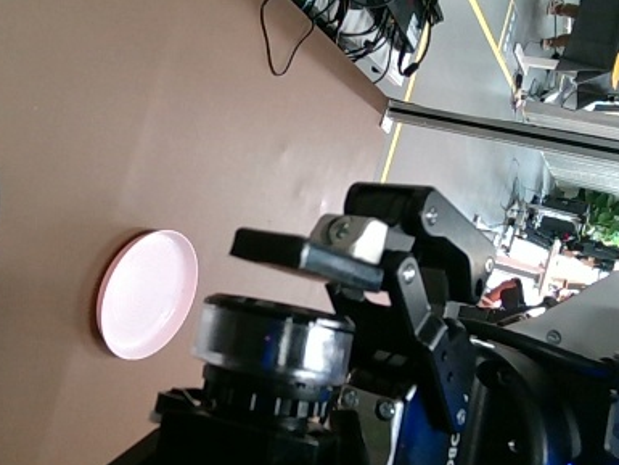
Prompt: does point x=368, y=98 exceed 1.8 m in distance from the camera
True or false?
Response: False.

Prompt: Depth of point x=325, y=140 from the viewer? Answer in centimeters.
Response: Approx. 121.3 cm.

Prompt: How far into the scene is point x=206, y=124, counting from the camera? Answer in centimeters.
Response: Approx. 88.6 cm.

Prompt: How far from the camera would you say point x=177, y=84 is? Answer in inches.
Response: Approx. 32.0 in.

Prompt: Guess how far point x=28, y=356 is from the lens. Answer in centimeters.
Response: Approx. 70.9 cm.

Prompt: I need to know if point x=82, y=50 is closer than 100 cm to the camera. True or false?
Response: True.

